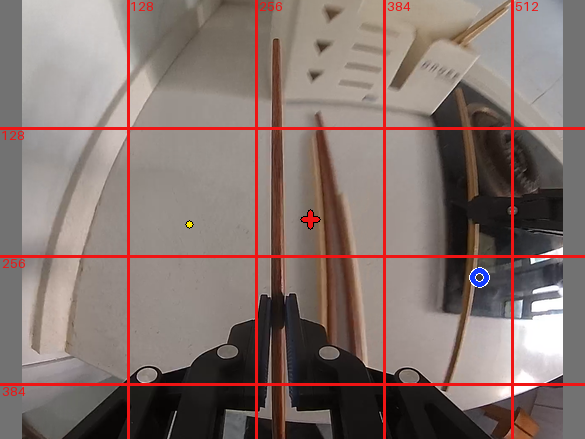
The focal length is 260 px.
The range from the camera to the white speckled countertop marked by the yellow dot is 9 in.
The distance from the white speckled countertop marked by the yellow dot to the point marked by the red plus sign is 4 in.
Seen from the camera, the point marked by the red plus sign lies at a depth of 10 in.
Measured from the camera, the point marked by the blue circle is 10 in away.
